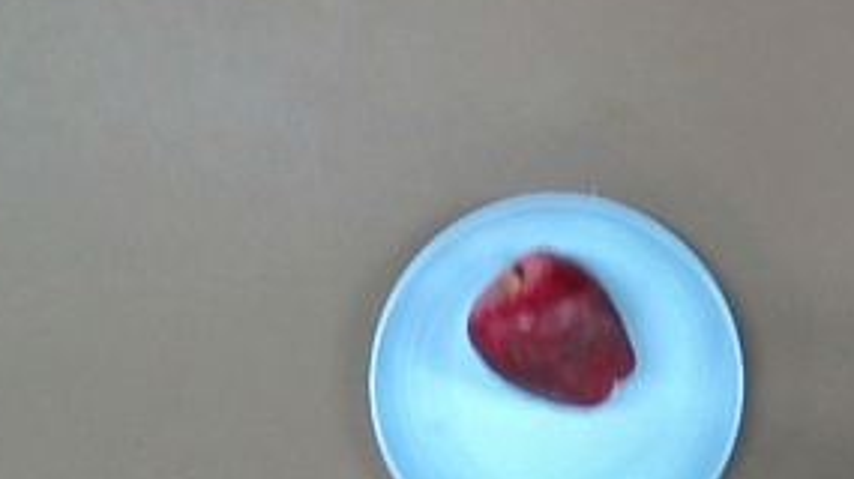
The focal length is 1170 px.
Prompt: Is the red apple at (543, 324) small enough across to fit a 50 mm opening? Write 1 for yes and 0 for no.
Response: 0

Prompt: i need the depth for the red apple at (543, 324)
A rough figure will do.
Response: 577 mm

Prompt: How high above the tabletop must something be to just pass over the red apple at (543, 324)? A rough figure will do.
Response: 70 mm

